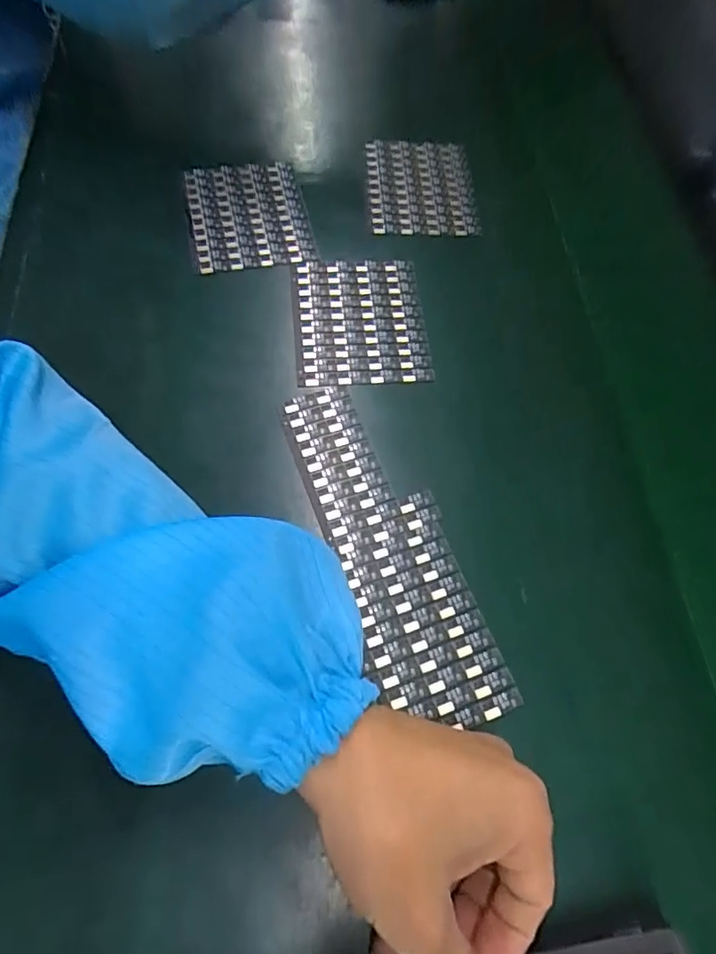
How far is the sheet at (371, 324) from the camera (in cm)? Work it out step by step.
Edges: (294, 325), (425, 326)
True size ~ 8.5 cm
Apparent size = sqrt((425 - 294)**2 + (326 - 325)**2) = 131 px
Focal length ~ 560 px
Depth = focal length * true size / apparent size = 560 * 8.5 / 131 = 36.3 cm
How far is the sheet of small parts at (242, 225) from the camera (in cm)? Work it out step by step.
Edges: (189, 228), (308, 214)
True size ~ 8.6 cm
Apparent size = sqrt((308 - 189)**2 + (228 - 214)**2) = 120 px
Depth = focal length * true size / apparent size = 560 * 8.6 / 120 = 40.1 cm
